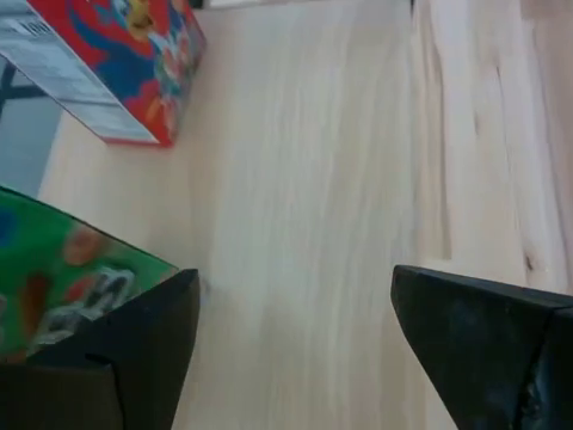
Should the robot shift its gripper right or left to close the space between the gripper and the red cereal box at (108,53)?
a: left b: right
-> a
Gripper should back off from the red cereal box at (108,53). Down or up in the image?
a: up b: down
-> b
